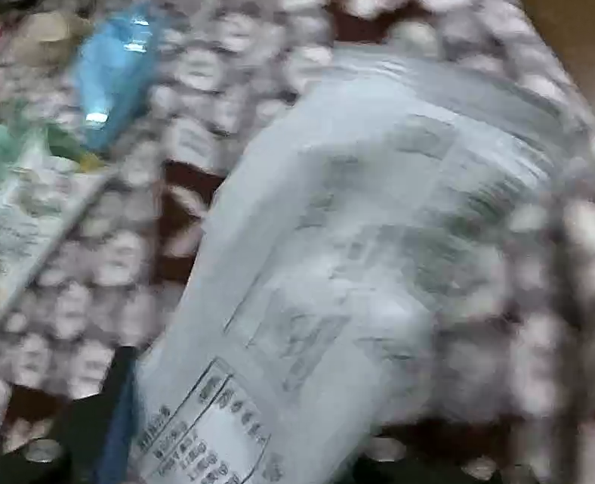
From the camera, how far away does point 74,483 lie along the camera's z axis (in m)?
0.066

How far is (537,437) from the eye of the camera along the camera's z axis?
109 millimetres

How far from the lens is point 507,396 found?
0.119 m

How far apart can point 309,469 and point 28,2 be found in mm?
607

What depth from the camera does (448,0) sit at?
0.605 feet

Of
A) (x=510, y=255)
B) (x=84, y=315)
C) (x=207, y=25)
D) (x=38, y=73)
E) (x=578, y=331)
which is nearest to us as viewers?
(x=578, y=331)

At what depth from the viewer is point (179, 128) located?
8.40 inches

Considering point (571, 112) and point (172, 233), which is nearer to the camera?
point (571, 112)

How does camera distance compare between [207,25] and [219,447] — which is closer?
[219,447]

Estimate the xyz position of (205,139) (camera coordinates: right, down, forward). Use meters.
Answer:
(-0.044, -0.050, 0.219)

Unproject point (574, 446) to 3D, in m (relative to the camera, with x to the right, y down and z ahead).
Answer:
(0.079, 0.054, 0.102)

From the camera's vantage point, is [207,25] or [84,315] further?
[207,25]

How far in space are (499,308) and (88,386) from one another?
0.537 ft

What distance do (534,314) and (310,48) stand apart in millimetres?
155

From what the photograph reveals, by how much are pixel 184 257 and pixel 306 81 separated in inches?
3.79

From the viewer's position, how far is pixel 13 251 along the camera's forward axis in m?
0.225

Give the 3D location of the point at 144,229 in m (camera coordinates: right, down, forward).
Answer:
(-0.072, -0.006, 0.212)

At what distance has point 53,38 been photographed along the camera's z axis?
1.002ft

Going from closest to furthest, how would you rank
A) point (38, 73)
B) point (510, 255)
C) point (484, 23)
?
point (510, 255)
point (484, 23)
point (38, 73)

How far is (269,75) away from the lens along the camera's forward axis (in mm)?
215

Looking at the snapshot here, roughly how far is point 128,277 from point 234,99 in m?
0.103

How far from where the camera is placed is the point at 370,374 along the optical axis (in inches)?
2.70

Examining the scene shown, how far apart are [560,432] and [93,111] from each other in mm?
267
